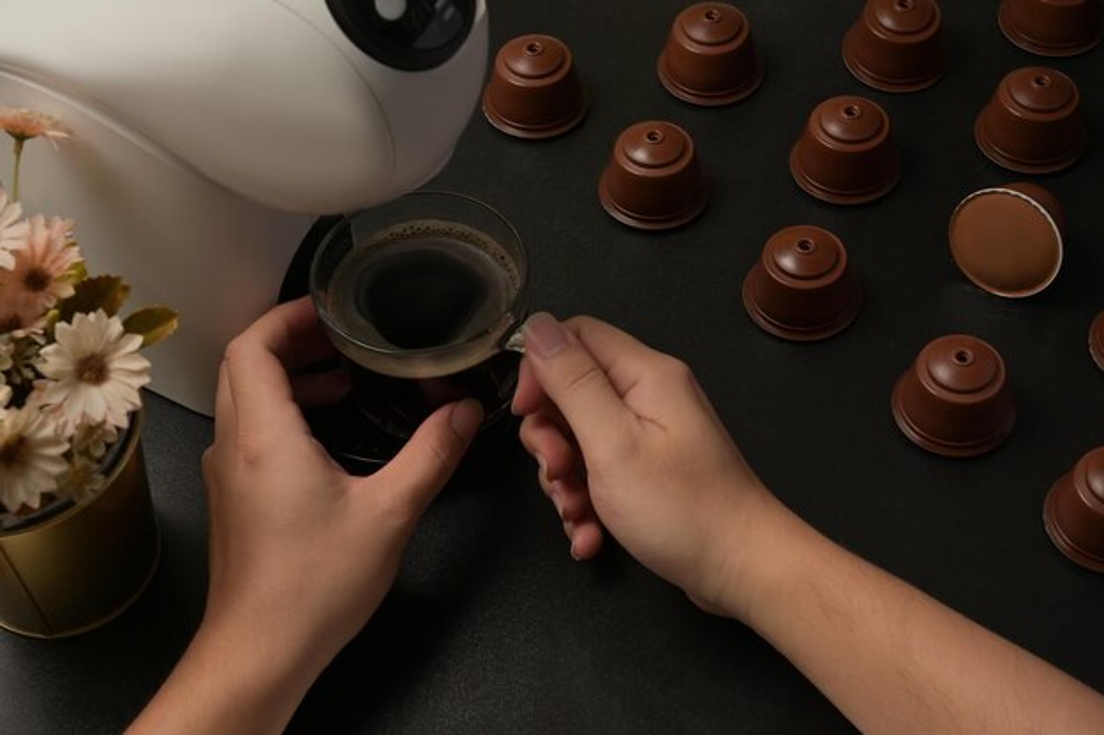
the glass coffee cup - width	9.1 cm
breadth of the brown coffee capsule at (954, 397)	5.1 cm
